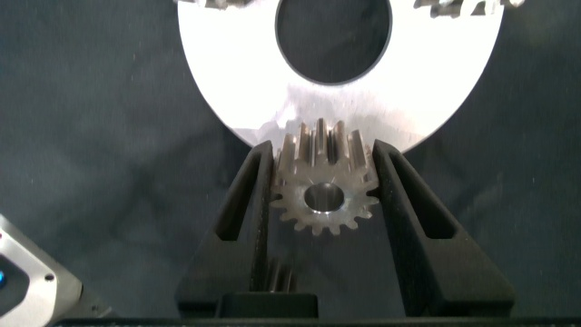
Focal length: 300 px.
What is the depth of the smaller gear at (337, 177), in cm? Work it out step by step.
Physical size ≈ 3.6 cm
Opposite edges: (276, 174), (377, 180)
Size in pixels = √((377 - 276)² + (180 - 174)²) = 101 px
Depth = focal length · physical size / size in pixels = 300 · 3.6 / 101 = 10.7 cm
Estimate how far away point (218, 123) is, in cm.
15.9
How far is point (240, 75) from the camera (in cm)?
14.2
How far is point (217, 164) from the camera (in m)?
0.17
